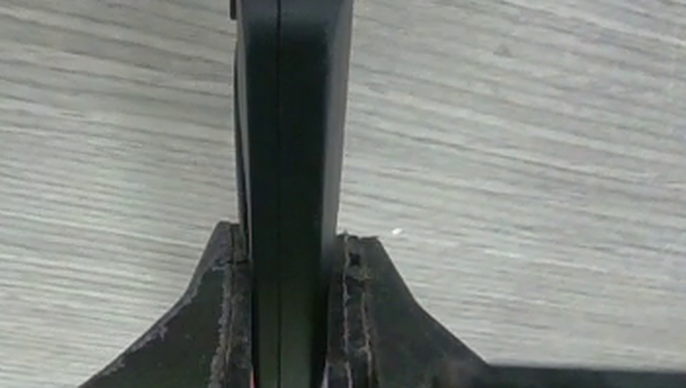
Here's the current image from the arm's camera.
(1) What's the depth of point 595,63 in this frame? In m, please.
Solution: 0.198
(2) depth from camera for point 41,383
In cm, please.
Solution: 21.2
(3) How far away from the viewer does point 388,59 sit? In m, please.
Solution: 0.186
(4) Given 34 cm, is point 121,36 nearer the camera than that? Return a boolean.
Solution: true
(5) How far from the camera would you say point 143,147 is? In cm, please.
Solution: 18.6
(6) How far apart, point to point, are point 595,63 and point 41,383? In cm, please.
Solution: 15.7
